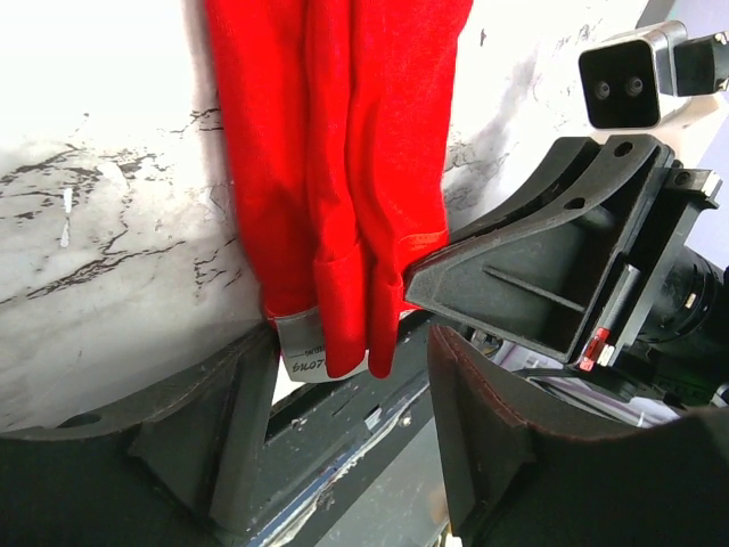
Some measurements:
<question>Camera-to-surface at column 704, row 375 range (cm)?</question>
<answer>25.9 cm</answer>
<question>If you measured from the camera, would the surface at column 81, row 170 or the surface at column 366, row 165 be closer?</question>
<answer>The surface at column 81, row 170</answer>
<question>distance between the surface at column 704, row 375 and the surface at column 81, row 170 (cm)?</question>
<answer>31.6 cm</answer>
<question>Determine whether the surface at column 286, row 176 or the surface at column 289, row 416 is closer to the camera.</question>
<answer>The surface at column 286, row 176</answer>
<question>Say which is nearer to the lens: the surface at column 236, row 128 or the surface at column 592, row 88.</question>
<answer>The surface at column 236, row 128</answer>
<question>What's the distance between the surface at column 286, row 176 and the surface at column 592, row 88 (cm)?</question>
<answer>19.2 cm</answer>
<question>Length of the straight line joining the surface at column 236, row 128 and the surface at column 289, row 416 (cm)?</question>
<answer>13.3 cm</answer>
